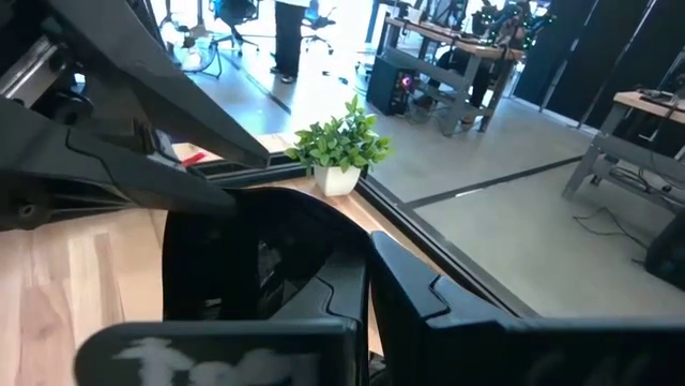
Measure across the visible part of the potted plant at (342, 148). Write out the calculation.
True size ≈ 10.6 cm
Endpoints: (318, 122), (362, 168)
Apparent size = √((362 − 318)² + (168 − 122)²) = 64 px
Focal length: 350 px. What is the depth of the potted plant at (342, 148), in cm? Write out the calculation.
Depth = focal length × true size ÷ apparent size = 350 × 10.6 ÷ 64 = 58.0 cm
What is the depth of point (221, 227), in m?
0.12
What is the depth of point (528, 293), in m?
1.78
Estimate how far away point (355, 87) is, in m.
4.14
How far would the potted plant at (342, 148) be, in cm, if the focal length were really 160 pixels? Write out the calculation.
Depth = focal length × true size ÷ apparent size = 160 × 10.6 ÷ 64 = 26.5 cm
